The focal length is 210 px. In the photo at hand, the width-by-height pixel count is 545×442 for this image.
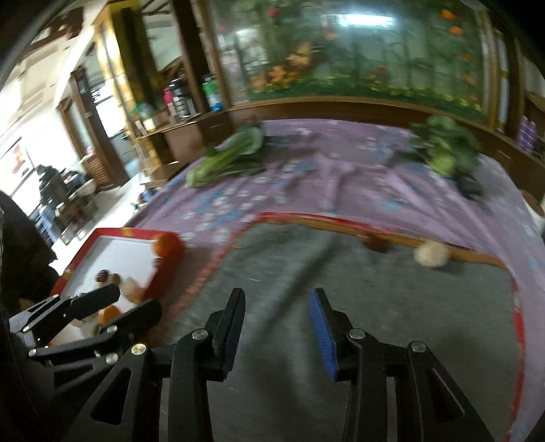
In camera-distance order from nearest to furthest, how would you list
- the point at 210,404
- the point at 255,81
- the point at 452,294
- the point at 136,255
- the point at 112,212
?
the point at 210,404, the point at 452,294, the point at 136,255, the point at 255,81, the point at 112,212

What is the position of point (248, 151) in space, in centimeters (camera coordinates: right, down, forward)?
(-5.6, -19.4, 41.8)

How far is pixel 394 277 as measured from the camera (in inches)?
7.66

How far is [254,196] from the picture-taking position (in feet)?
1.149

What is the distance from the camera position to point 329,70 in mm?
934

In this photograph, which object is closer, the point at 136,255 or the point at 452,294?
the point at 452,294

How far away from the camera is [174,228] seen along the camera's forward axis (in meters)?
0.337

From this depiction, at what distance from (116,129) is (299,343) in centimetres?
486.9

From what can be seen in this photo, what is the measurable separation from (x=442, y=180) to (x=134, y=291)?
1.781 feet

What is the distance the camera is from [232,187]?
38.5 cm

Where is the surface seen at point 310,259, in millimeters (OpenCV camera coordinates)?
(39, 20, 228)

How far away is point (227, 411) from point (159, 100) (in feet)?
7.741

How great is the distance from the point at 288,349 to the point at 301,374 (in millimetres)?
27

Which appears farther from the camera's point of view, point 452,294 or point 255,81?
point 255,81

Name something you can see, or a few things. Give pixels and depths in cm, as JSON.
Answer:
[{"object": "mat", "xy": [375, 289], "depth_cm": 19.2}]

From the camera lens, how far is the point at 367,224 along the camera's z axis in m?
0.247

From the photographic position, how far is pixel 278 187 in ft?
1.157

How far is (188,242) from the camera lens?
0.994 ft
